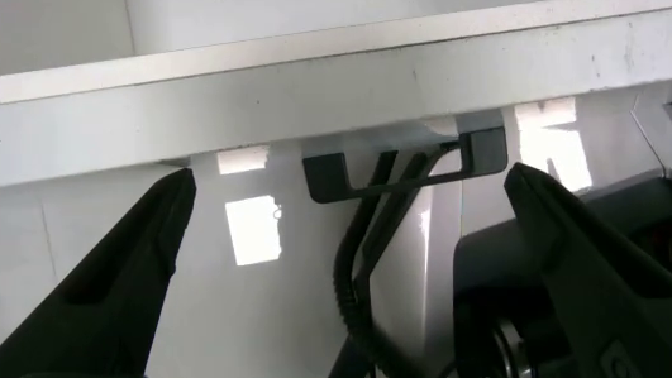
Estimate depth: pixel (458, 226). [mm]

390

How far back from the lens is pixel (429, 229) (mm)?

385

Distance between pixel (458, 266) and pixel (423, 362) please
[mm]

96

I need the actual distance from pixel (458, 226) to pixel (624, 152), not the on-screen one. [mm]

190

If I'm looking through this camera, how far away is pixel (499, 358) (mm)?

438

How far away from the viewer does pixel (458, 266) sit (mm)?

396

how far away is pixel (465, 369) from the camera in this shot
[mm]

424

